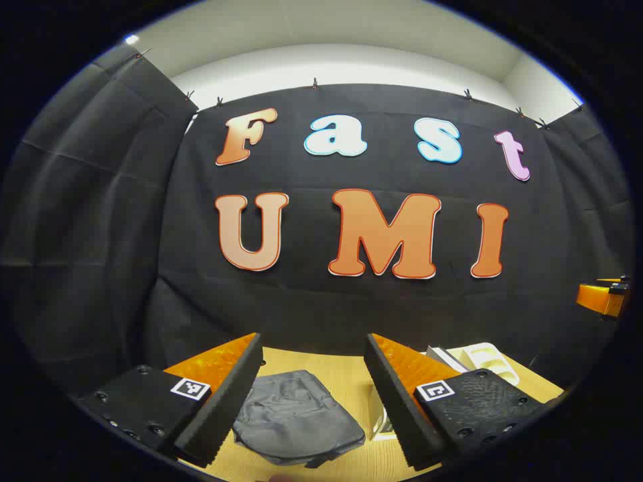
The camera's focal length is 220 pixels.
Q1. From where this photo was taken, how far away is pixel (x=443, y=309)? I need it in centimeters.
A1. 67.4 centimeters.

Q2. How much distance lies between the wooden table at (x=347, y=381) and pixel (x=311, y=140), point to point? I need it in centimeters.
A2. 96.3 centimeters.

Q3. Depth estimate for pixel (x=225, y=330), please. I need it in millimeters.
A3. 788 millimeters.

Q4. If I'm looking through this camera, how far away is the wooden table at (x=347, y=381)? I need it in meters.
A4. 0.565 meters.

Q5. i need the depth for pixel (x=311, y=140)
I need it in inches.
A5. 27.6 inches.

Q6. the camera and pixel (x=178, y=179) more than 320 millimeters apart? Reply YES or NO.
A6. YES.

